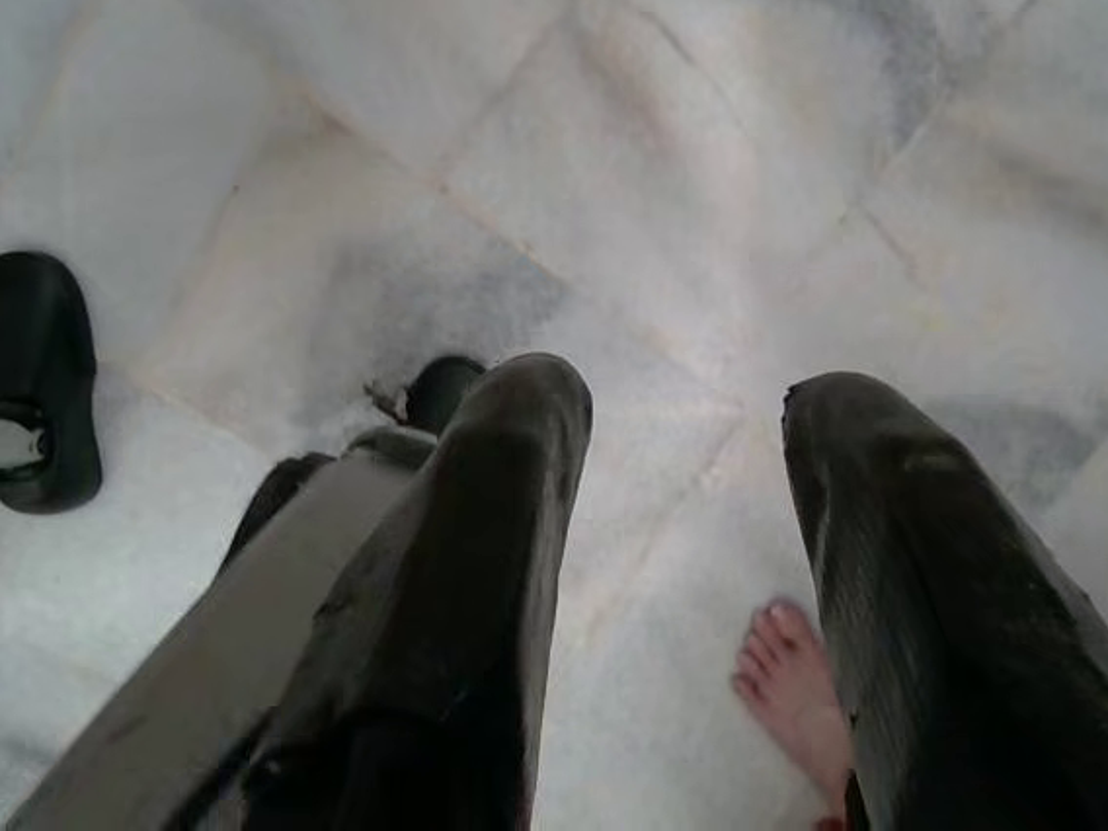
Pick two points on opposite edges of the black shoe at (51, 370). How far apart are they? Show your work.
Real span ≈ 19.5 cm
Endpoints: (51, 256), (51, 512)
Apparent span = 512 − 256 = 256 px
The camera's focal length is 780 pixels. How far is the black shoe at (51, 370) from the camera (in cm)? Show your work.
Depth = focal length × real span ÷ apparent span = 780 × 19.5 ÷ 256 = 59.4 cm
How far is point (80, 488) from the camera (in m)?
0.601
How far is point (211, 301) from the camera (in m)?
0.616
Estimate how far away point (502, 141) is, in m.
0.630
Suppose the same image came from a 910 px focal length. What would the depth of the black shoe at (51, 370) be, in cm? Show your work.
Depth = focal length × real span ÷ apparent span = 910 × 19.5 ÷ 256 = 69.3 cm
